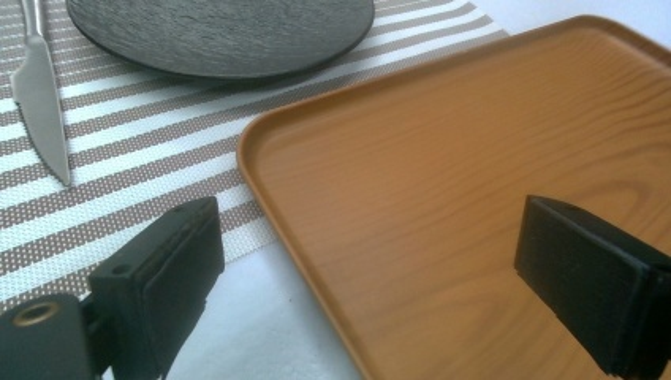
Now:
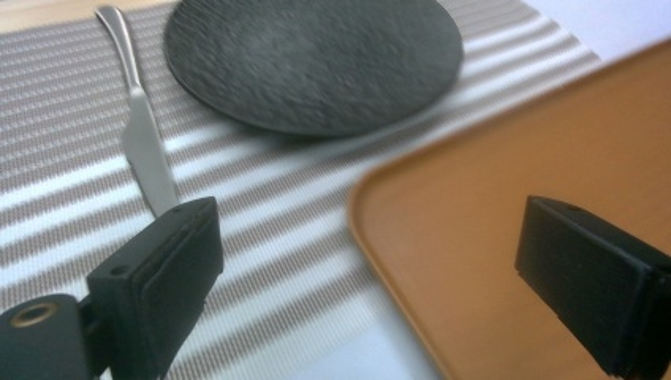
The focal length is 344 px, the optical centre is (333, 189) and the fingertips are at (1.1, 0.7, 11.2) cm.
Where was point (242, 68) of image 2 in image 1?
[152, 23]
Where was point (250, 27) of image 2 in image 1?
out of view
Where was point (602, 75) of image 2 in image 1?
[506, 46]
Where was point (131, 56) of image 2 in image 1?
[36, 6]
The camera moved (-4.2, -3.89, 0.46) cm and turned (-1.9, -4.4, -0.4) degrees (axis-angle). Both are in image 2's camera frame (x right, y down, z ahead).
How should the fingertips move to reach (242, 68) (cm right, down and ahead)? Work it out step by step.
Match in image 1: (152, 23)
Lens distortion: small
Corrected for the turn = (152, 23) rotated by (1.9, 4.4, 0.4) degrees = (183, 14)
Parallax in x = 183 - 242 = -59 px
Pixels from centre = 183 - 333 = -150 px
Depth = (focal length * move right - pixels from centre * move ahead) / parallax = (344 * (-4.2) - (-150) * 0.46) / (-59) = (-1444.8 - (-69)) / (-59) = -1375.8 / (-59) = 23.3 cm
Right of the camera = (x - centre x) * depth / focal length = (242 - 333) * 23.3 / 344 = -6.2 cm
Down from the camera = (y - centre y) * depth / focal length = (68 - 189) * 23.3 / 344 = -8.2 cm
From the fingertips = (right, down, depth) - fingertips = (-6.2, -8.2, 23.3) - (1.1, 0.7, 11.2) = (-7.3, -8.9, 12.1) cm
If I closed now, would that point be between the fingertips? no
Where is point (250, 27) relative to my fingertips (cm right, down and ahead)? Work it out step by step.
Match in image 1: out of view, so can't triangulate
Estimated depth ≈ 25.9 cm
Right of the camera = (x - centre x) * depth / focal length = (250 - 333) * 25.9 / 344 = -6.2 cm
Down from the camera = (y - centre y) * depth / focal length = (27 - 189) * 25.9 / 344 = -12.2 cm
From the fingertips = (right, down, depth) - fingertips = (-6.2, -12.2, 25.9) - (1.1, 0.7, 11.2) = (-7.3, -12.9, 14.7) cm
If I closed now, would that point be between the fingertips? no
